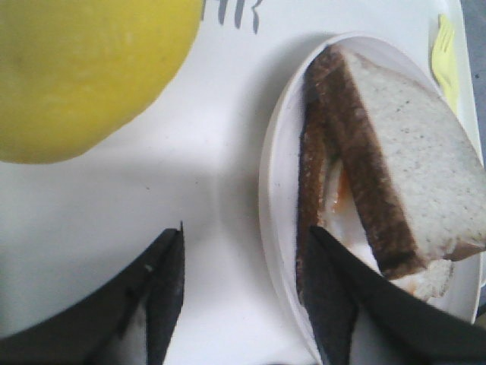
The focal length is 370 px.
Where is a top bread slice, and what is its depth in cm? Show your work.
Position in the image: (415, 172)
Opposite edges: (372, 62), (446, 257)
Span in pixels = sqrt((446 - 372)**2 + (257 - 62)**2) = 209 px
Real span ~ 9.9 cm
Depth = focal length * real span / span in pixels = 370 * 9.9 / 209 = 17.5 cm
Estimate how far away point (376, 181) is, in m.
0.161
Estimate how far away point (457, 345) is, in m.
0.061
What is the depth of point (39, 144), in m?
0.098
